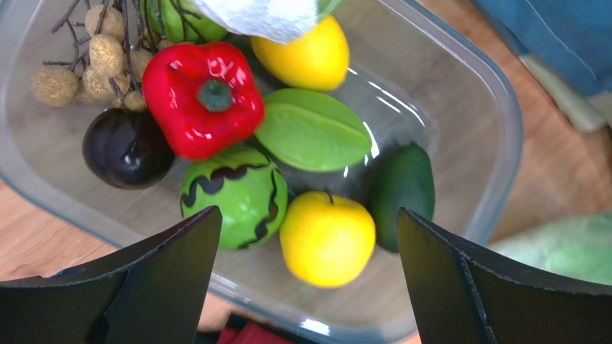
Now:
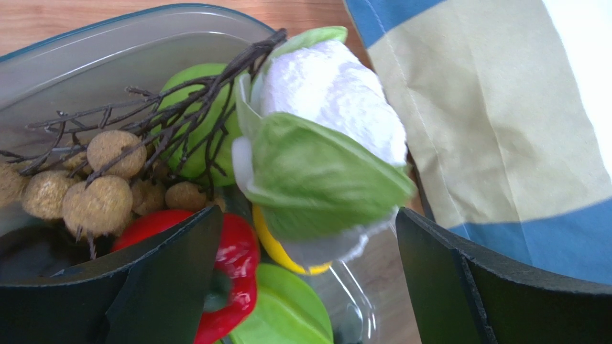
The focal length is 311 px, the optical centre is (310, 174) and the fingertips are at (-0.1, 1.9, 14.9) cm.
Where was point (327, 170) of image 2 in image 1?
out of view
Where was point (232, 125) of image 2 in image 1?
out of view
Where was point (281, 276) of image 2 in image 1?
[298, 95]
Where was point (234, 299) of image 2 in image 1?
[237, 101]
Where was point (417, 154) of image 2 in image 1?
out of view
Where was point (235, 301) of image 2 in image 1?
[239, 102]
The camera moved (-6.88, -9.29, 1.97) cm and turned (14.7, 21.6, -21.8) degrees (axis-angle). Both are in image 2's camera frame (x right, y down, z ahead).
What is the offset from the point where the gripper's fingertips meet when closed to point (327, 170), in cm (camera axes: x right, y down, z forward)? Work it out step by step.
Same point in image 1: out of view, so can't triangulate
Estimated depth: about 11.2 cm
Right of the camera = (x - centre x) * depth / focal length = (327 - 310) * 11.2 / 311 = 0.6 cm
Down from the camera = (y - centre y) * depth / focal length = (170 - 174) * 11.2 / 311 = -0.1 cm
From the fingertips = (right, down, depth) - fingertips = (0.6, -0.1, 11.2) - (-0.1, 1.9, 14.9) = (0.7, -2.0, -3.7) cm
Would the fingertips close on that exact spot? no
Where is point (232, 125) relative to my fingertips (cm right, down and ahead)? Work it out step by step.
Same point in image 1: out of view, so can't triangulate
Estimated depth: about 17.2 cm
Right of the camera = (x - centre x) * depth / focal length = (232 - 310) * 17.2 / 311 = -4.3 cm
Down from the camera = (y - centre y) * depth / focal length = (125 - 174) * 17.2 / 311 = -2.7 cm
From the fingertips = (right, down, depth) - fingertips = (-4.3, -2.7, 17.2) - (-0.1, 1.9, 14.9) = (-4.2, -4.6, 2.3) cm
Would the fingertips close on that exact spot? no
